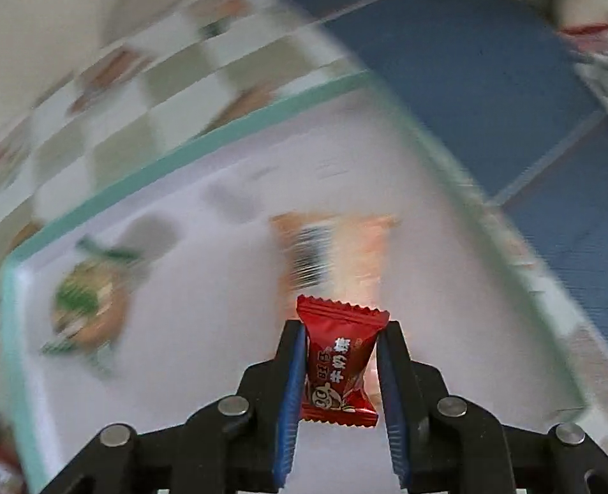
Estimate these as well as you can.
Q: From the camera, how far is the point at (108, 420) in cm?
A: Depth: 19.9 cm.
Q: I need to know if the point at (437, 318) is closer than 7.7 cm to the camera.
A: no
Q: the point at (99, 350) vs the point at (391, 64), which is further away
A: The point at (391, 64) is more distant.
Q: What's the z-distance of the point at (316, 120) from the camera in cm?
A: That's 24.9 cm.
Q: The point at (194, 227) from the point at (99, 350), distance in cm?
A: Estimated: 9.8 cm.
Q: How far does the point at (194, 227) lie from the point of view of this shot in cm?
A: About 23.9 cm.
